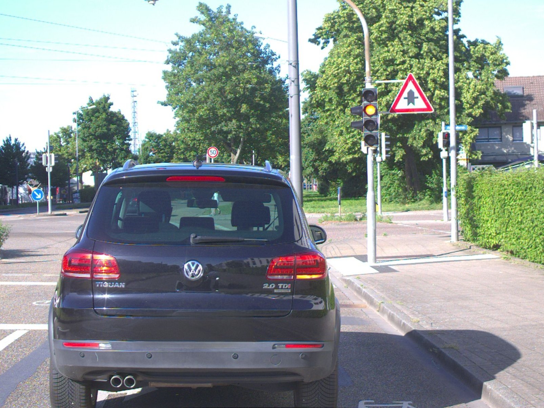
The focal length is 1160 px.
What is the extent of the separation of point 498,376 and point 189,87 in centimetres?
6332

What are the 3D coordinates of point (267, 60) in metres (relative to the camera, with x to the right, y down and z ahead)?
(-0.29, -8.55, 69.74)

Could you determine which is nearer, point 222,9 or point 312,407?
point 312,407

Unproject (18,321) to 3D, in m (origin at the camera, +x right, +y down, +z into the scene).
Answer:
(-2.85, 1.31, 13.04)

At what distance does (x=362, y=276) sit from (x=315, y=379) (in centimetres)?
1303

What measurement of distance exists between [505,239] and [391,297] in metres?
8.04

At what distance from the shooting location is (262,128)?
72.1m

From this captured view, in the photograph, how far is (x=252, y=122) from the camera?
69727mm

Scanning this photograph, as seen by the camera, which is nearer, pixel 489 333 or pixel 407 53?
pixel 489 333

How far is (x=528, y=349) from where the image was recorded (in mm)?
10039

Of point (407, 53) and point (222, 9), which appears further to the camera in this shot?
point (222, 9)

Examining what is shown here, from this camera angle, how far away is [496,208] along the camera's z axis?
74.4 feet

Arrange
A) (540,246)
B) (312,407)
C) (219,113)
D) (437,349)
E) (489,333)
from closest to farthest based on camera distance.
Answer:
1. (312,407)
2. (437,349)
3. (489,333)
4. (540,246)
5. (219,113)

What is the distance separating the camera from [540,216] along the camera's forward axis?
1925cm

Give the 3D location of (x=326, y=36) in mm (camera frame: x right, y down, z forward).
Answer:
(2557, -7845, 54962)

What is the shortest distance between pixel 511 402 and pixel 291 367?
183 centimetres

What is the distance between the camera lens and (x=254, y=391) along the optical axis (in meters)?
7.47

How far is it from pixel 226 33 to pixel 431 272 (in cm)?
5017

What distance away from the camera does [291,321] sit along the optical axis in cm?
684

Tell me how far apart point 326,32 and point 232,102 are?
610 inches

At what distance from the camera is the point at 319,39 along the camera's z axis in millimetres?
54816

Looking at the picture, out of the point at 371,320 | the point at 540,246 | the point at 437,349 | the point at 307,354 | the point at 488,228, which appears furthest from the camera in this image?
the point at 488,228

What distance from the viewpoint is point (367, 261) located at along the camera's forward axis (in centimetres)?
2295
